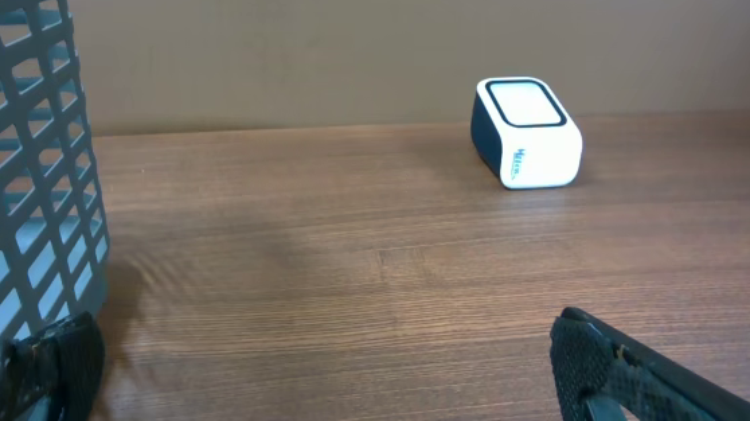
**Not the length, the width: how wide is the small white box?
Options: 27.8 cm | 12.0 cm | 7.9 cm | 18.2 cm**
12.0 cm

